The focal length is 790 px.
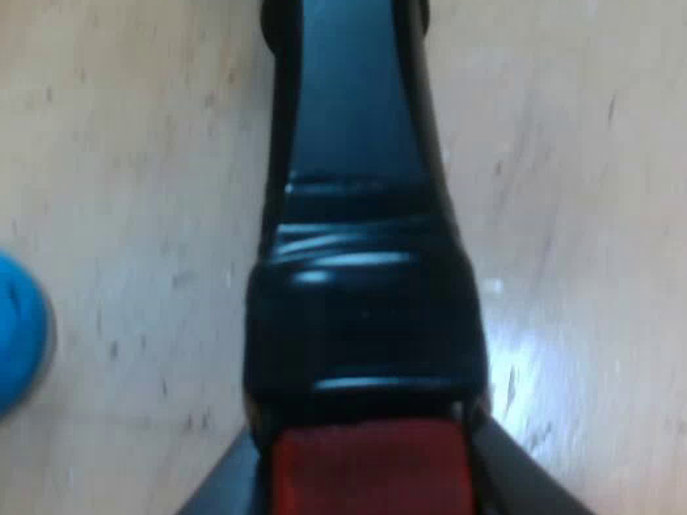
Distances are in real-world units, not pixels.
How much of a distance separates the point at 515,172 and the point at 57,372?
0.141 metres

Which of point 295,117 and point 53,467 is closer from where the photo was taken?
point 295,117

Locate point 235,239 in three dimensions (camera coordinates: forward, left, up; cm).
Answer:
(22.9, 3.1, 0.5)

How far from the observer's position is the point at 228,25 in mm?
246

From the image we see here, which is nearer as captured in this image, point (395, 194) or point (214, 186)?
point (395, 194)

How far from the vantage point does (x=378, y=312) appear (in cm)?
8.7

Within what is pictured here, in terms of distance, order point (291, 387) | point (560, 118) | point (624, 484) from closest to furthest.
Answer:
point (291, 387)
point (624, 484)
point (560, 118)

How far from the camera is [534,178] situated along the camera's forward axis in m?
0.228

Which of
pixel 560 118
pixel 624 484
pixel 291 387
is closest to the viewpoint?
pixel 291 387

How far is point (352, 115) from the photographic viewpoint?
3.93 inches

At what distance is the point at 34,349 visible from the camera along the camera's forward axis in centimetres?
21.4

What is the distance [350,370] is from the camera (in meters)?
0.084

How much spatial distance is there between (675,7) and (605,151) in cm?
5.0

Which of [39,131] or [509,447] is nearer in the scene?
[509,447]

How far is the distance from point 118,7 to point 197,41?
0.028m

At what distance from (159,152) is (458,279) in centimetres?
16.5

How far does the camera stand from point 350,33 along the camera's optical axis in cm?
10.6

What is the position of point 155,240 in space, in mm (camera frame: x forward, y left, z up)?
(230, 54, 5)

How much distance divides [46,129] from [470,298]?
19.0 cm

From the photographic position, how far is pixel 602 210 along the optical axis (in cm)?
22.4

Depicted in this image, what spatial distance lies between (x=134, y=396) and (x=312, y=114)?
5.59 inches

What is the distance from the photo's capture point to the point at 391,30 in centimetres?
10.6

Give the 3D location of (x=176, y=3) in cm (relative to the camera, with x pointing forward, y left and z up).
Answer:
(25.0, 5.2, 7.9)
